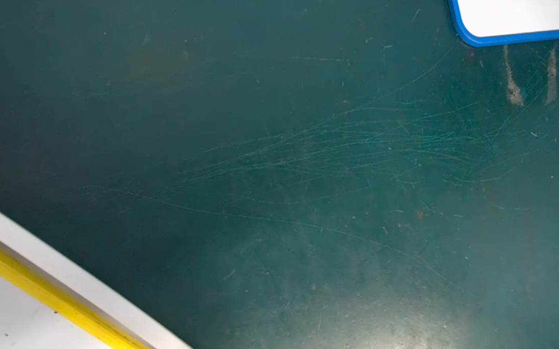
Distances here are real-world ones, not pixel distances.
**Question:** What's the length of the vector from the spot at 335,149 to the spot at 359,144?
**Answer:** Straight line: 1.9 cm.

**Question:** Give me the depth of the spot at 3,193.
**Answer:** Looks like 21.2 cm.

**Question:** Please verify whether the lens is less than 20 cm from the spot at 384,53.
**Answer:** Nope

**Question:** From where this photo was taken, how far away is the spot at 134,65?
**Answer:** I'd say 23.5 cm.

**Question:** How far is the spot at 191,300 from where the picture was taken?
**Answer:** Around 21.3 cm.

**Question:** Calculate the distance from the spot at 433,161 to the spot at 3,193.
**Answer:** About 27.4 cm, straight-line.

